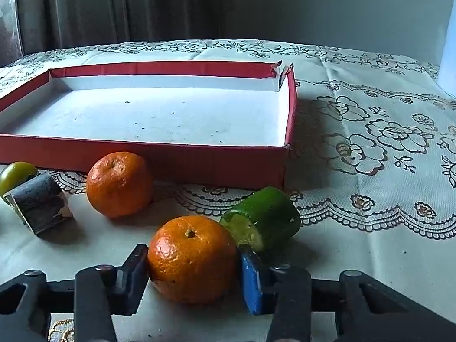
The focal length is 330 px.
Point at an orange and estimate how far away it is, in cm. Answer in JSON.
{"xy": [191, 254], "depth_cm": 13.2}
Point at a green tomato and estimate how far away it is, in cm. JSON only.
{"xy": [18, 172], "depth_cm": 20.2}
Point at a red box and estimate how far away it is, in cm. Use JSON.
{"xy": [203, 121], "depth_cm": 30.0}
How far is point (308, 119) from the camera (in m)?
0.297
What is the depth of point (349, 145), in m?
0.255
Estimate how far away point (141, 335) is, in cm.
13.1
